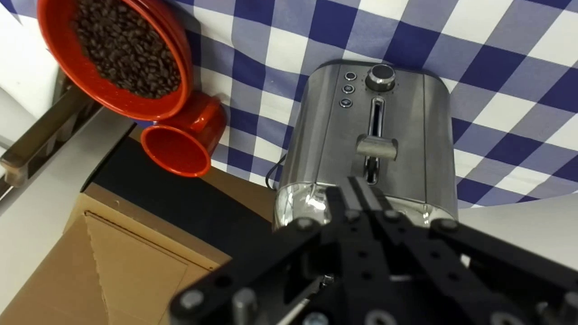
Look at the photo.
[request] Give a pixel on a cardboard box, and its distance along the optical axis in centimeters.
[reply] [135, 271], 79.3 cm
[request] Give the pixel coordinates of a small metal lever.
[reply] [376, 146]
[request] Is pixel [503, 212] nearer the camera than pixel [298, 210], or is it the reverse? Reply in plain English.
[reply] Between pixel [503, 212] and pixel [298, 210], the one that comes first in depth is pixel [298, 210].
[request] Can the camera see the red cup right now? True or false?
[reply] True.
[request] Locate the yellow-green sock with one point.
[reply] I can't answer that: there isn't a yellow-green sock in the photo.
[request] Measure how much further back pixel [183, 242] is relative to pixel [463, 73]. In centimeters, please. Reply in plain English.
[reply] Pixel [183, 242] sits deeper in the scene than pixel [463, 73], by 47.5 cm.
